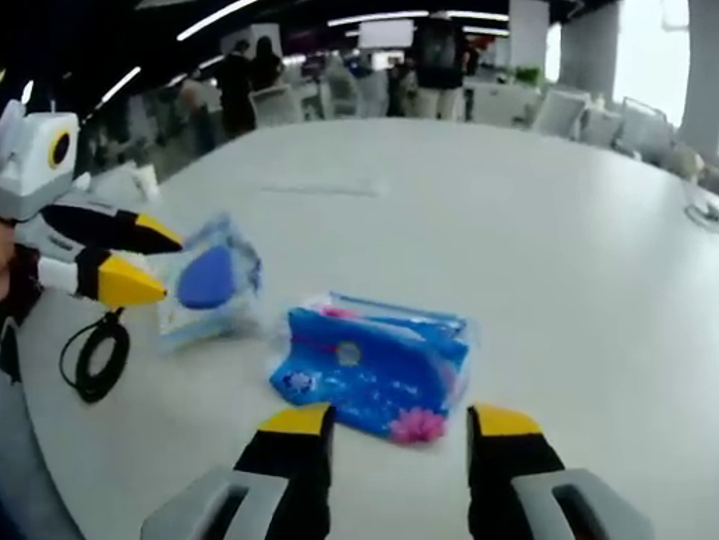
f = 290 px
Calculate the distance from the pouch at pixel <372, 364> to the spot at <333, 71>. Give it in m. I get 3.63 meters.
is the camera less than 0.6 meters away from the pack at pixel <210, 282>
Answer yes or no. yes
What's the depth of the pouch at pixel <372, 364> in this frame, in m? The camera is 0.20 meters from the pouch at pixel <372, 364>.
Distance, the spot at <401, 63> to the pack at pixel <210, 282>, in m? ~3.37 meters
Which one is less deep in the scene, the spot at <457, 213> or the spot at <228, 57>? The spot at <457, 213> is closer to the camera.
ok so the spot at <401, 63> and the spot at <414, 318>, which one is further away from the camera in this shot The spot at <401, 63> is farther.
Can you tell how far the spot at <333, 71> is from the camera, in m? Depth: 2.89 meters.
